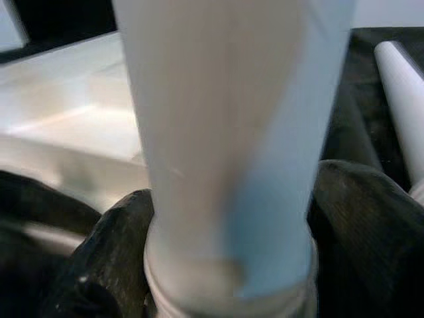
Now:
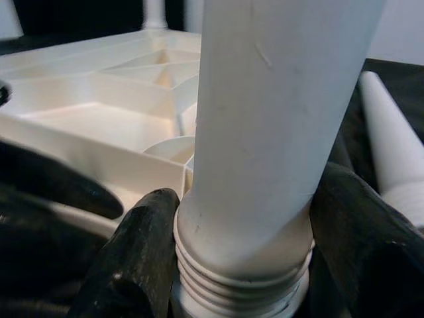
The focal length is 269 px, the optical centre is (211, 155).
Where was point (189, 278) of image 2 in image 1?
out of view
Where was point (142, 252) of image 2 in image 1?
on the gripper
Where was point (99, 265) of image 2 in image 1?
on the gripper
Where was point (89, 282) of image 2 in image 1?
on the gripper
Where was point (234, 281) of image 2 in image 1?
out of view
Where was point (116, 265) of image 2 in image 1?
on the gripper
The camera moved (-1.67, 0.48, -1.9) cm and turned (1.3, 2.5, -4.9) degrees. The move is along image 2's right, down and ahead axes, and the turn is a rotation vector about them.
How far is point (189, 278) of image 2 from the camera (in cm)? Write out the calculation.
In image 1: out of view, so can't triangulate
Estimated depth ≈ 7.8 cm
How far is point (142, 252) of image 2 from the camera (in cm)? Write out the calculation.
In image 1: it moves with the camera, so can't triangulate
Estimated depth ≈ 6.4 cm
